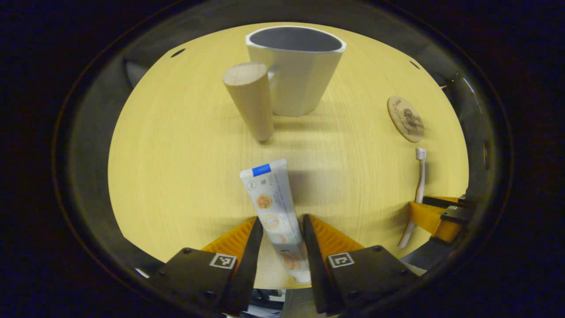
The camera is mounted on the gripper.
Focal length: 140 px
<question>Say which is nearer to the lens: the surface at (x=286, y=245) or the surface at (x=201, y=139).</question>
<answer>The surface at (x=286, y=245).</answer>
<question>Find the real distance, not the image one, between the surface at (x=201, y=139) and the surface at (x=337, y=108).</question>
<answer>18.3 centimeters.</answer>
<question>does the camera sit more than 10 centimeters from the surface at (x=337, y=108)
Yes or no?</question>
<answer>Yes.</answer>
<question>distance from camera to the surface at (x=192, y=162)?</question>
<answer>15.4 centimeters.</answer>
